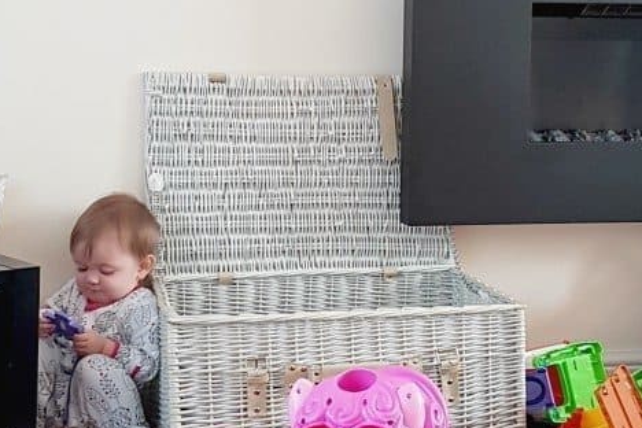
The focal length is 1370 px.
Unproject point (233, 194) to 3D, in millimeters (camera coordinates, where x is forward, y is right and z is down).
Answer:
(2741, -174, -40)

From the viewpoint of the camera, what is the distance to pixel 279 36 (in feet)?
9.11

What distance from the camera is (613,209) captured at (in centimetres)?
280

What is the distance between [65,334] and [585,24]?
4.10 feet

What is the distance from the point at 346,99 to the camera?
2802 millimetres

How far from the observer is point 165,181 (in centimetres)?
269

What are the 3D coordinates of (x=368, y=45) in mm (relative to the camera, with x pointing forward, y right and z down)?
(2832, 98, -347)

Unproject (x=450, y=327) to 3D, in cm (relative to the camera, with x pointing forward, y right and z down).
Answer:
(240, 23, 20)

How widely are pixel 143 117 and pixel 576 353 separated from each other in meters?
0.96

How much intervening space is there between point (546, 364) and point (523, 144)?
0.45m

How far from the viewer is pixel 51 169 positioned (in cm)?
266

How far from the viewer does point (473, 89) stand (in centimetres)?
270

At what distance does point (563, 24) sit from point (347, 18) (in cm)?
45

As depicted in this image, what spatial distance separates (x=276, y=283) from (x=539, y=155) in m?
0.59

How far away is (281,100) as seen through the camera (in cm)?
276

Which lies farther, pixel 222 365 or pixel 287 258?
pixel 287 258

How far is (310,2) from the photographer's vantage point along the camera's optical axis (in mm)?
2779

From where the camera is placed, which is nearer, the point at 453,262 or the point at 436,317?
the point at 436,317

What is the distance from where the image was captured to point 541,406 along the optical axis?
258cm

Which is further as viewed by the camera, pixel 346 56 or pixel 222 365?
pixel 346 56

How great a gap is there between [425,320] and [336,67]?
2.19ft
